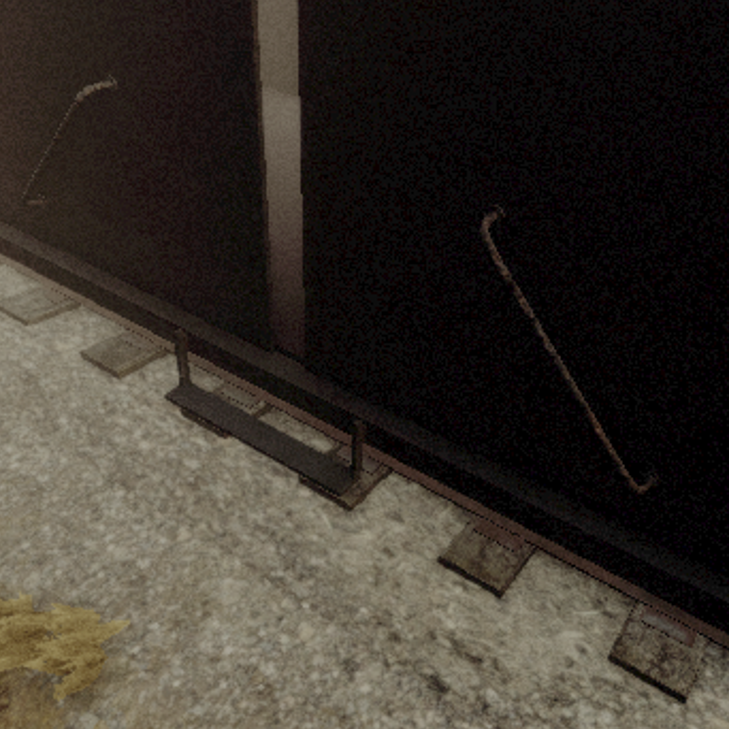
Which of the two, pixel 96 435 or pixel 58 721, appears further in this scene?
pixel 96 435

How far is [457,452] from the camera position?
2752 mm

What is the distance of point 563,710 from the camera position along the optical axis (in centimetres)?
317

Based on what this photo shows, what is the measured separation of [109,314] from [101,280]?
203 centimetres

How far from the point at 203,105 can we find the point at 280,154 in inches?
108

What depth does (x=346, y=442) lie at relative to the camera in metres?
4.54

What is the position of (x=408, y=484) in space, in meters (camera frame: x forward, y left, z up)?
(4.34, -0.30, -0.77)

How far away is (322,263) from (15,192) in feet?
7.07

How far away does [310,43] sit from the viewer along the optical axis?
7.75 ft

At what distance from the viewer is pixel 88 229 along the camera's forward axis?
3.76 metres

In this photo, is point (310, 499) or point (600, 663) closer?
point (600, 663)

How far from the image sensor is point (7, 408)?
5110 mm

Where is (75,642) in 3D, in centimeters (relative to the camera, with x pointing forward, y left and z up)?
(352, 136, -135)

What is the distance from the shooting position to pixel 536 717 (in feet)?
10.4

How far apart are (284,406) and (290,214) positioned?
4.24 ft

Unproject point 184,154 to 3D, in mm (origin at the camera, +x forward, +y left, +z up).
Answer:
(3023, 728, 877)

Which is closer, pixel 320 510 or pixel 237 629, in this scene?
pixel 237 629

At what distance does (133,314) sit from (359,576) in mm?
1826

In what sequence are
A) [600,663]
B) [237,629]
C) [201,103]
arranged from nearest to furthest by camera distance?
[201,103] < [600,663] < [237,629]

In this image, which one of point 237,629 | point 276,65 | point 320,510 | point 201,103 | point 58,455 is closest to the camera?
point 201,103

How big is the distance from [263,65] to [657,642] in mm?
6194

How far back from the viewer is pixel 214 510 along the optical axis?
4.26 meters

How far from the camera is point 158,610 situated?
149 inches
